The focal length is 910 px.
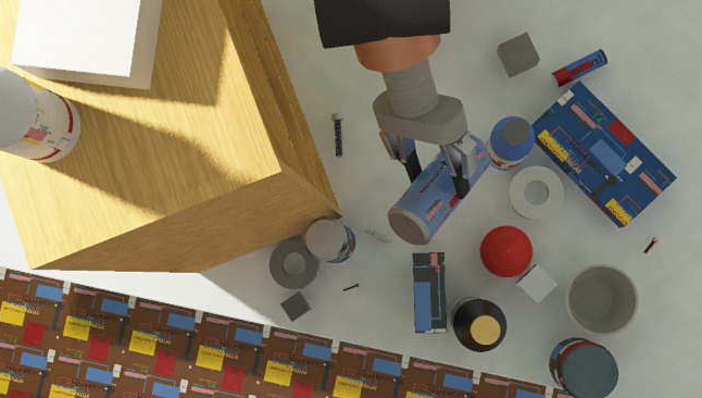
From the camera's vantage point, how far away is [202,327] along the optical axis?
1985mm

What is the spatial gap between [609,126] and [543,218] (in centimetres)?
14.0

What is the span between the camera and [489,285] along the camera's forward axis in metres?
1.182

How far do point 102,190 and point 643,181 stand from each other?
2.325 ft

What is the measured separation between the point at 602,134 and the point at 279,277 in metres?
0.449

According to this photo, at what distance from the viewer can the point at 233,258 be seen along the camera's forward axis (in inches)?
46.99

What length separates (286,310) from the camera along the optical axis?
117.4 cm

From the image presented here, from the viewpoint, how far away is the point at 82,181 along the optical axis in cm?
69.9

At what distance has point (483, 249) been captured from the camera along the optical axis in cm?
114.4

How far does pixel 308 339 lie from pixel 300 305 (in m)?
0.809

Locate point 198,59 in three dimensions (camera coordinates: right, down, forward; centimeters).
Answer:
(-11.7, -10.7, 70.0)

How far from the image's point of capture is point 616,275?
3.661ft

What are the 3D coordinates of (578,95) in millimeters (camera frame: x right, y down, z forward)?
(287, -131, 1155)

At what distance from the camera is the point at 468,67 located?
1.209 meters

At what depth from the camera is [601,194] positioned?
1142 mm

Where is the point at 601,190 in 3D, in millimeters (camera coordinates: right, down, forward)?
(312, -10, 1142)
